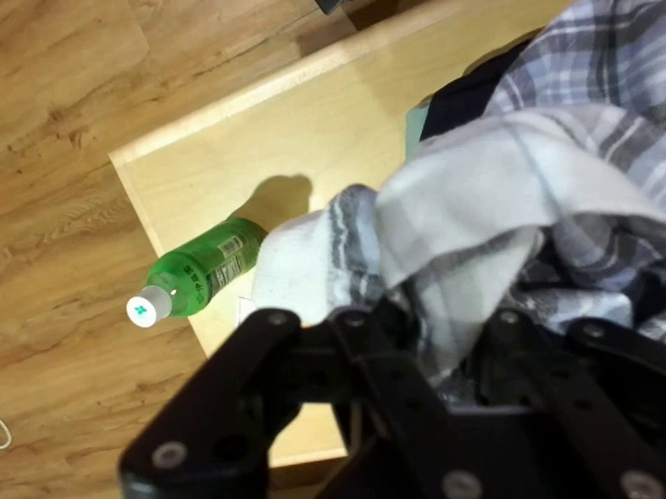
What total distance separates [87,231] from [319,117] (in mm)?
896

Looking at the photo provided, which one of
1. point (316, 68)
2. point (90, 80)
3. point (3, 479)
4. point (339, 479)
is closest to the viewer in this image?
point (339, 479)

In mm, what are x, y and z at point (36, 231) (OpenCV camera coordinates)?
(-743, -46, 1286)

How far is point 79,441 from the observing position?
147.5 centimetres

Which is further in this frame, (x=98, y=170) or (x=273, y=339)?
(x=98, y=170)

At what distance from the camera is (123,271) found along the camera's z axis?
1248 millimetres

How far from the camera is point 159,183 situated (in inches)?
25.37

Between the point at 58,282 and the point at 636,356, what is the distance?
1.432 meters

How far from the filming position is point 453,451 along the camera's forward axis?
7.5 centimetres

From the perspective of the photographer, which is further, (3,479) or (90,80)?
(3,479)

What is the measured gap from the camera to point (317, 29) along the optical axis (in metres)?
0.960

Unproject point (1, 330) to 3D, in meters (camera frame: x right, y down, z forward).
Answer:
(-0.924, 0.226, 1.428)

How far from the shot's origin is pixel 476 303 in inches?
5.32

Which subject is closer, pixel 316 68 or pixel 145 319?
pixel 145 319

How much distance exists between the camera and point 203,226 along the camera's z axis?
647 mm

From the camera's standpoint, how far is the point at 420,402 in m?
0.090

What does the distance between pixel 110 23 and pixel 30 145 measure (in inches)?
14.44

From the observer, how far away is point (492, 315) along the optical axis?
131mm

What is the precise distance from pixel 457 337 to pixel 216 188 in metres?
0.531

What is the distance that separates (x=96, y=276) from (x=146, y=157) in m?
0.756

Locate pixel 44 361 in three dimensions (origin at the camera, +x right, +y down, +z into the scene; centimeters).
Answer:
(-79.8, 31.1, 141.8)

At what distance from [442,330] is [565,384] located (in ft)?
0.145

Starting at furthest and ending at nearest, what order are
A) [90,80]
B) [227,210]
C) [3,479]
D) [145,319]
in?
1. [3,479]
2. [90,80]
3. [227,210]
4. [145,319]
